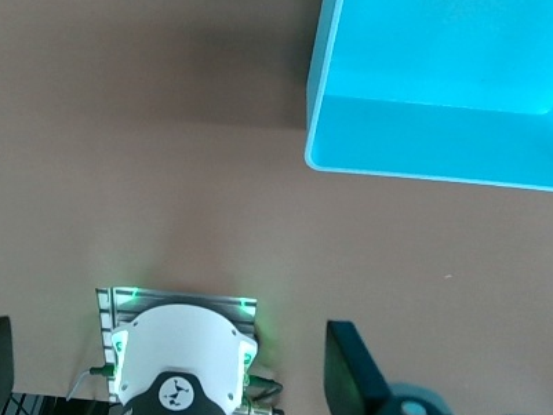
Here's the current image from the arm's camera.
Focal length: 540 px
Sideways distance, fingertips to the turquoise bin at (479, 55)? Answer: 240 millimeters to the right
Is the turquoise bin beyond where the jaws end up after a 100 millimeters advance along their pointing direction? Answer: yes
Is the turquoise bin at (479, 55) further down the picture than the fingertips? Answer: no
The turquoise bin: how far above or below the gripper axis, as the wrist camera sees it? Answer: 97 millimeters up
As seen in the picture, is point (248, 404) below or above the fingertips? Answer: below
